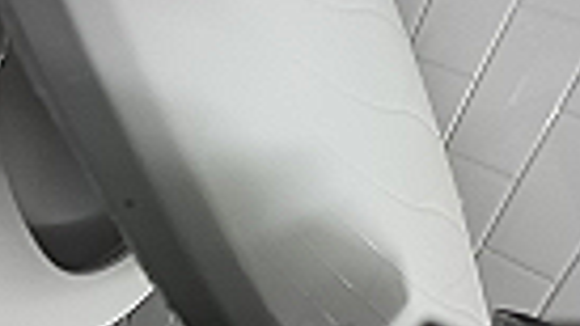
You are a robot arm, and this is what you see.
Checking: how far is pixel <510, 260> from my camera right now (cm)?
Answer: 38.5 centimetres or so.
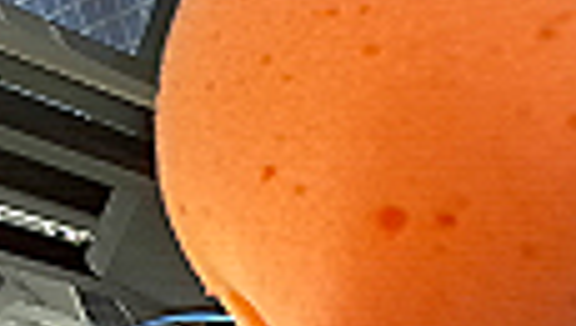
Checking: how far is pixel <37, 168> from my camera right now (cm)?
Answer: 26.6 centimetres or so.
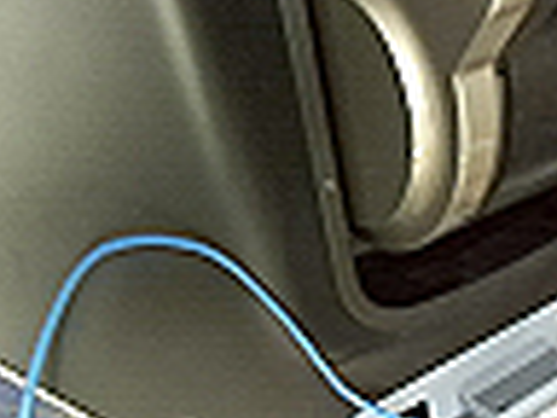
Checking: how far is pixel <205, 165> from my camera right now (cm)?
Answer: 22.7 centimetres or so.
